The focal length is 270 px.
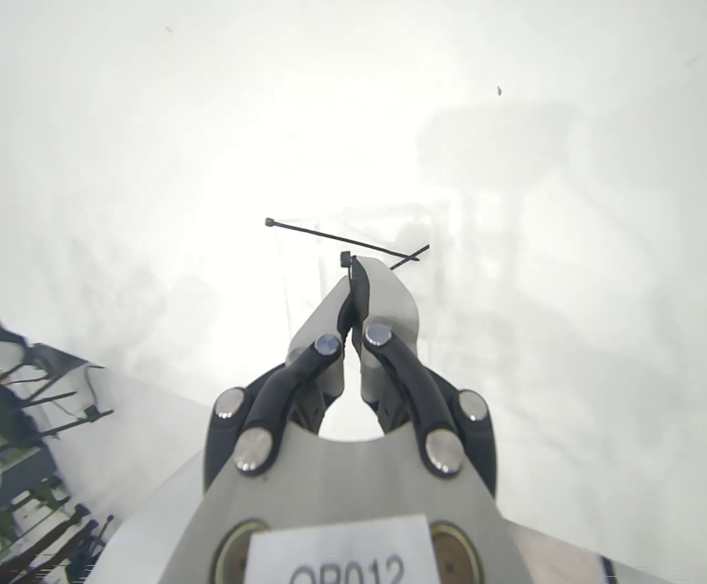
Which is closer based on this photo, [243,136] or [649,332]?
[649,332]

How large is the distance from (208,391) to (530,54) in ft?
1.298

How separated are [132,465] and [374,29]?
11.344 feet

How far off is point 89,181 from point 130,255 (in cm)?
9.0

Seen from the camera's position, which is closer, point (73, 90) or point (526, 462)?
point (526, 462)

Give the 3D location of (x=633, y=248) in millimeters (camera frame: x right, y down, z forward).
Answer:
(142, -16, 128)

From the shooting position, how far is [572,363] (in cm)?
15.2

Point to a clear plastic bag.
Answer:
[411, 222]

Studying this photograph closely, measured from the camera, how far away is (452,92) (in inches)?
5.42

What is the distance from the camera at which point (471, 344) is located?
0.170 meters

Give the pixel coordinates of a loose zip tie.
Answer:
(343, 238)

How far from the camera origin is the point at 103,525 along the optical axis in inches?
98.65

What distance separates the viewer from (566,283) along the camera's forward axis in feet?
0.467

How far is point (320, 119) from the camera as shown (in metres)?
0.167

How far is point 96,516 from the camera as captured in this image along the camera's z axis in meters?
2.592

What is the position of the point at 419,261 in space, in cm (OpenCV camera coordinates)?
(4.2, -1.2, 16.8)

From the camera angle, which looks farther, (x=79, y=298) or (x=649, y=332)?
(x=79, y=298)

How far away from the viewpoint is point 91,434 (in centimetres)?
228.6

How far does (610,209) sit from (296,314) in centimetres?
21.3
